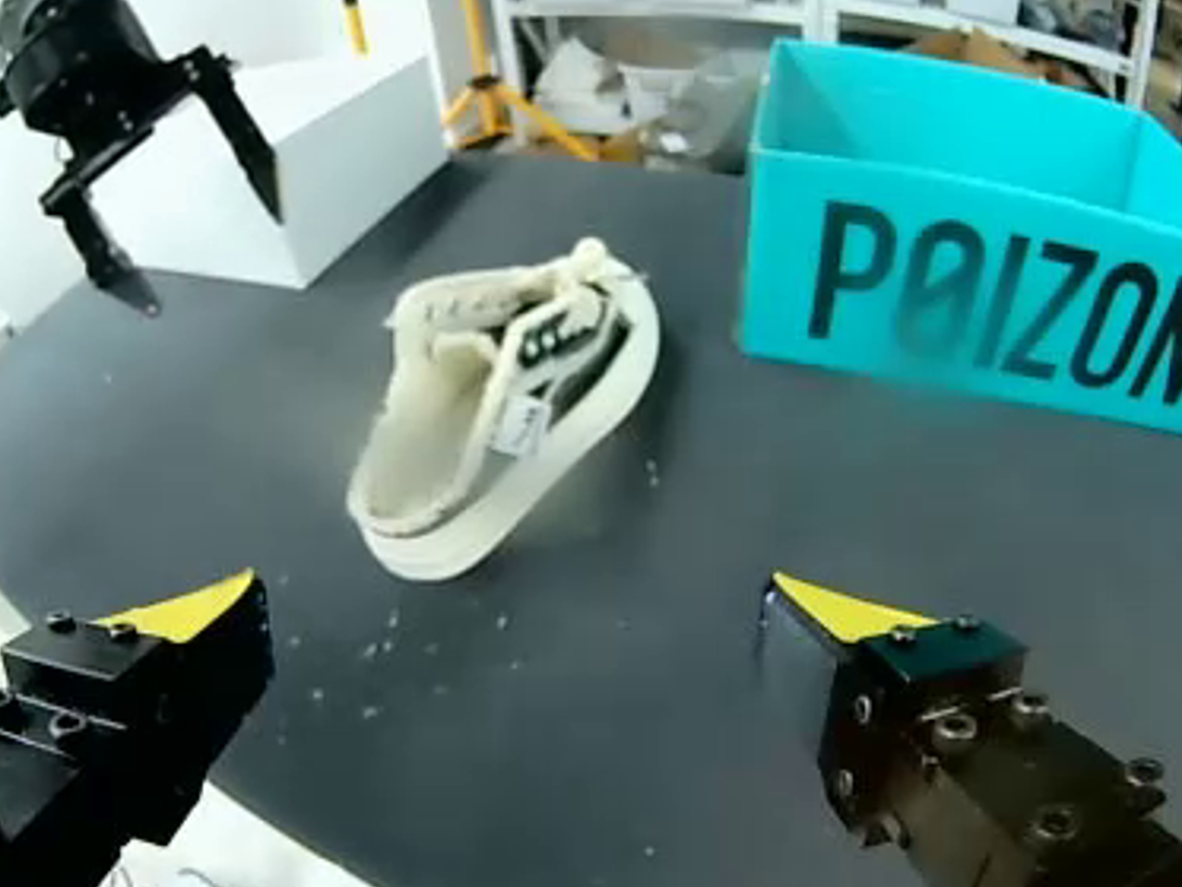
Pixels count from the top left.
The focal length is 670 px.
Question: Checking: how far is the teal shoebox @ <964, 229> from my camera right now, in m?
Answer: About 0.325 metres

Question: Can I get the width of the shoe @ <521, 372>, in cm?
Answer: About 13.6 centimetres

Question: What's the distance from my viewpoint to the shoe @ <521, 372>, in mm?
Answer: About 353 millimetres

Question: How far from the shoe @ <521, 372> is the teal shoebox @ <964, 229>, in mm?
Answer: About 273 millimetres

